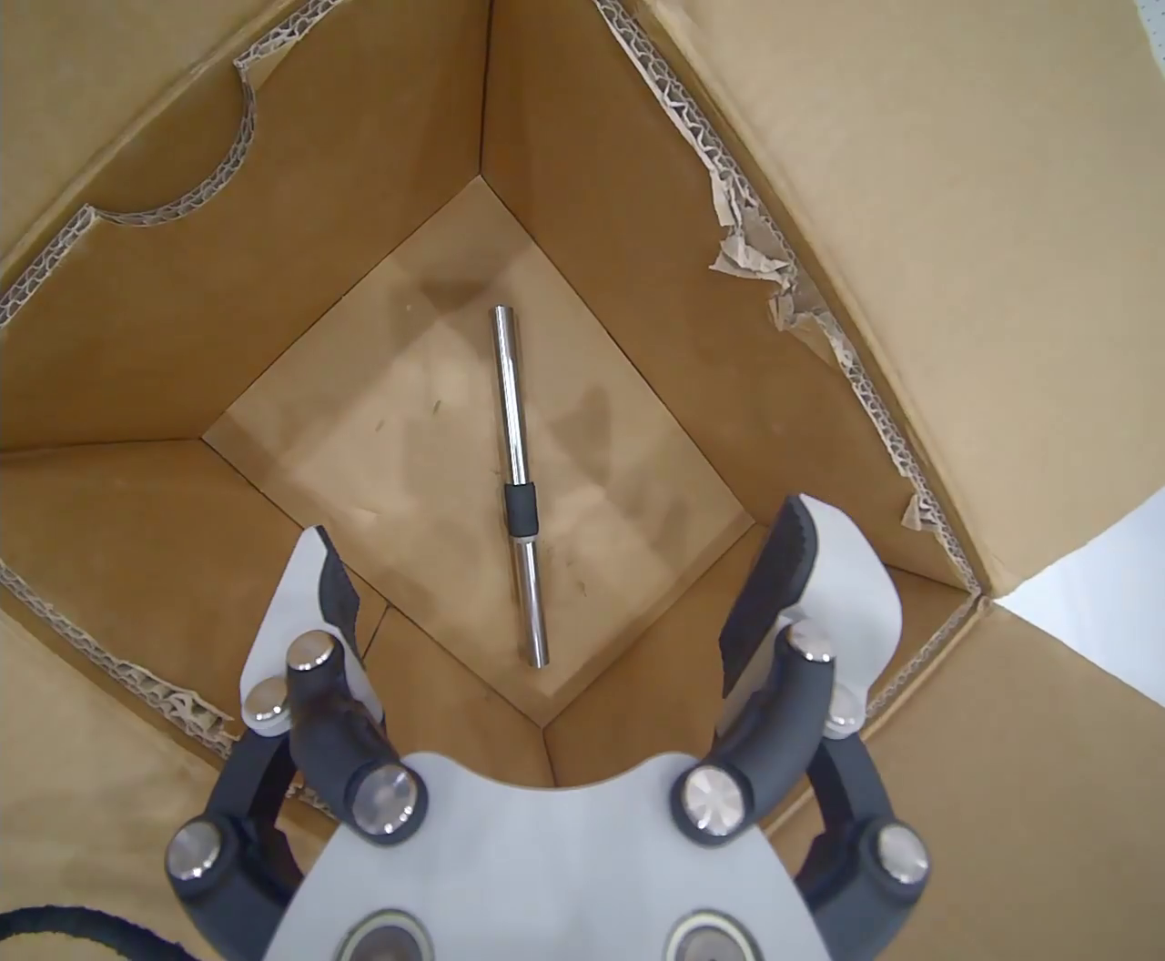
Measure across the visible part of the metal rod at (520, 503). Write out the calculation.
Real size ≈ 22.6 cm
Edges: (499, 305), (538, 668)
Apparent size = √((538 − 499)² + (668 − 305)²) = 365 px
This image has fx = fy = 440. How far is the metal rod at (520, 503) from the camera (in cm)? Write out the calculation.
Distance from the camera = focal length × real size ÷ apparent size = 440 × 22.6 ÷ 365 = 27.2 cm
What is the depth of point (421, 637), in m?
0.27
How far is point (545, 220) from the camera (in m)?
0.23
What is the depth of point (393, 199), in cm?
20.1
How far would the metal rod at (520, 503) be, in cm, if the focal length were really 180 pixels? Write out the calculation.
Distance from the camera = focal length × real size ÷ apparent size = 180 × 22.6 ÷ 365 = 11.1 cm
